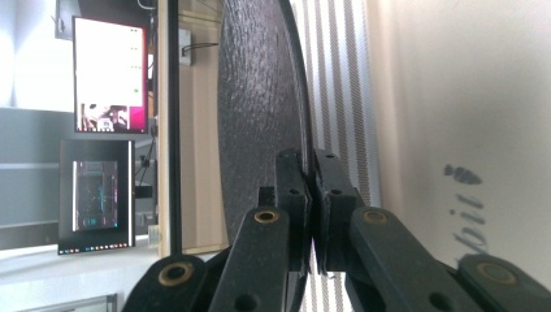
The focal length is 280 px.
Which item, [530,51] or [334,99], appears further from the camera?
[334,99]

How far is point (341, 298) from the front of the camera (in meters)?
0.248

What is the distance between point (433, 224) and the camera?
0.164 meters

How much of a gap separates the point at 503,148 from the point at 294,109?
0.328ft

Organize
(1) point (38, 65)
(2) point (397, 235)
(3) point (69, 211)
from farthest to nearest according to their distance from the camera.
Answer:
(1) point (38, 65) > (3) point (69, 211) > (2) point (397, 235)

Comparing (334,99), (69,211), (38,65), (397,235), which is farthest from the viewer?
(38,65)

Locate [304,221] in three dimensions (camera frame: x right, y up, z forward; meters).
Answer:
(0.009, -0.019, 0.081)

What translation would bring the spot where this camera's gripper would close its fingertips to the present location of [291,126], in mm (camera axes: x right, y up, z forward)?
(-3, 20, 24)

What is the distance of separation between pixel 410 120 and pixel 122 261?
4.599 ft

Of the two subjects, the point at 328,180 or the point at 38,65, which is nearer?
the point at 328,180

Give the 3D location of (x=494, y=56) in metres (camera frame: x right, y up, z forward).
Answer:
(0.106, 0.047, 0.134)

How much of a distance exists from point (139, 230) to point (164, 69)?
39.99 inches

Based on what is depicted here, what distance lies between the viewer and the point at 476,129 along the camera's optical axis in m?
0.142

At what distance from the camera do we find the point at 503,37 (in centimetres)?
13.1

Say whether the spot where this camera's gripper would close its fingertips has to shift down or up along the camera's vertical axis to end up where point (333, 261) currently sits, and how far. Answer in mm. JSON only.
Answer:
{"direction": "down", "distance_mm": 24}

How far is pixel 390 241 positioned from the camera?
2.44 inches

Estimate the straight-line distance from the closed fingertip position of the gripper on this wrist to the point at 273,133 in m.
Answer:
0.061

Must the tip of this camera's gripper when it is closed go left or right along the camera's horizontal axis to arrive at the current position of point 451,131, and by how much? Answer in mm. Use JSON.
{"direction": "right", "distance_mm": 86}

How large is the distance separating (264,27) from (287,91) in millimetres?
53

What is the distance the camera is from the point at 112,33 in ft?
5.007

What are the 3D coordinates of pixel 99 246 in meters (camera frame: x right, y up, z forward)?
(-0.936, -0.488, 1.489)

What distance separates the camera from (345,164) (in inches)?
9.54

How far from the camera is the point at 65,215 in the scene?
4.759 feet

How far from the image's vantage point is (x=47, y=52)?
2.858 m

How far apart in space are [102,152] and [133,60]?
21.26 inches

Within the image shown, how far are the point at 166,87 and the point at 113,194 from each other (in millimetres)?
810
